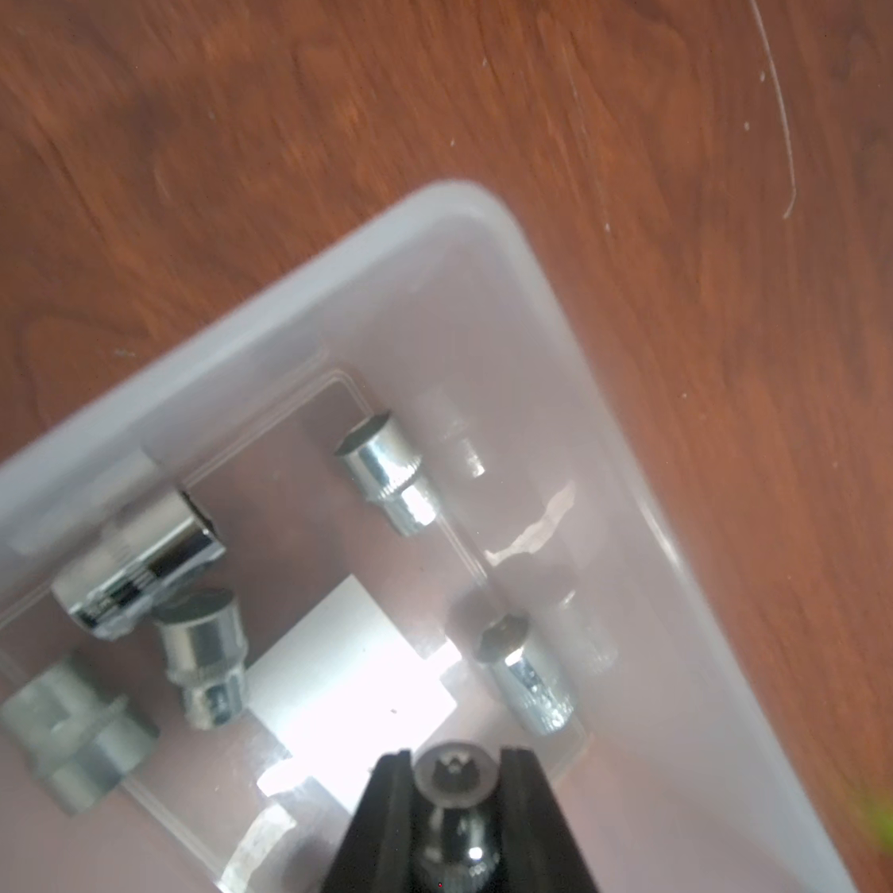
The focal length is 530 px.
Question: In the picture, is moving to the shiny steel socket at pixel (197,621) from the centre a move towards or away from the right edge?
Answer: away from

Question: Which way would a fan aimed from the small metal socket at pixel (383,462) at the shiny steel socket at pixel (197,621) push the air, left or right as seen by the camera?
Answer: left

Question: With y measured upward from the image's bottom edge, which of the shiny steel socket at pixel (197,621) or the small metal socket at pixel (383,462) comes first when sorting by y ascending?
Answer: the shiny steel socket

